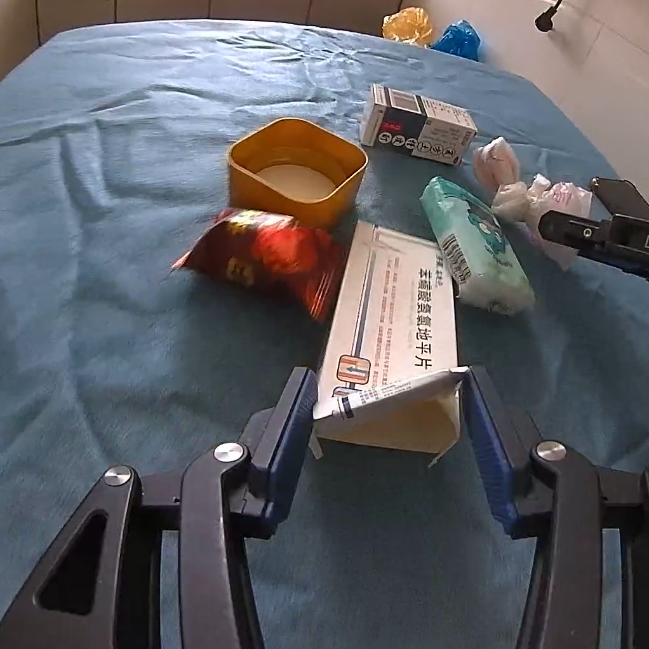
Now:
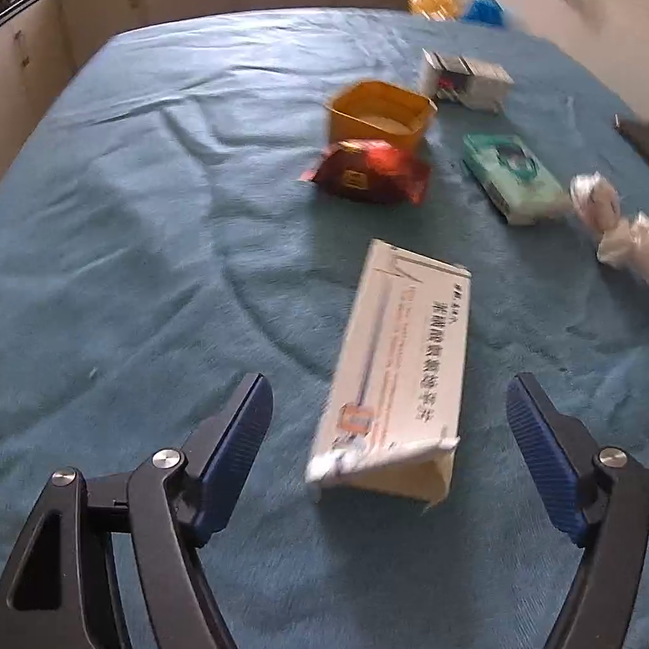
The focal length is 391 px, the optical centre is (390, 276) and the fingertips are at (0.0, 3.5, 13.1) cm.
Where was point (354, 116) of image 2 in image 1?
[256, 173]
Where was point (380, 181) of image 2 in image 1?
[268, 280]
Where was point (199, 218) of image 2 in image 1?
[59, 299]
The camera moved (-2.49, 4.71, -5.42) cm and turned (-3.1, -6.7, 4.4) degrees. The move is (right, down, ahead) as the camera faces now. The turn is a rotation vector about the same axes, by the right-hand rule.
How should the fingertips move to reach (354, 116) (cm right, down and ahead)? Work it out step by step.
Match in image 1: (256, 173)
Lens distortion: too large to triangulate
Depth by eye ≈ 26.7 cm
Right of the camera ≈ -2.6 cm
Down from the camera ≈ -11.6 cm
Offset = (right, down, depth) - fingertips = (-2.6, -11.6, 26.7) - (0.0, 3.5, 13.1) = (-2.6, -15.1, 13.6) cm
Would closing now pinch that exact spot? no
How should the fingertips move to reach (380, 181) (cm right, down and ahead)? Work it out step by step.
Match in image 1: (268, 280)
Lens distortion: small
Corrected for the turn = (268, 280) rotated by (3.1, 6.7, -4.4) degrees = (316, 266)
Parallax in y = 266 - 181 = 85 px
Pixels from centre = 266 - 276 = -10 px
Depth = (focal length * move down - pixels from centre * move ahead) / parallax = (391 * 4.71 - (-10) * (-5.42)) / 85 = (1841.61 - 54.2) / 85 = 1787.41 / 85 = 21.0 cm
Right of the camera = (x - centre x) * depth / focal length = (380 - 390) * 21.0 / 391 = -0.5 cm
Down from the camera = (y - centre y) * depth / focal length = (181 - 276) * 21.0 / 391 = -5.1 cm
Offset = (right, down, depth) - fingertips = (-0.5, -5.1, 21.0) - (0.0, 3.5, 13.1) = (-0.5, -8.6, 7.9) cm
Would closing now pinch that exact spot? no
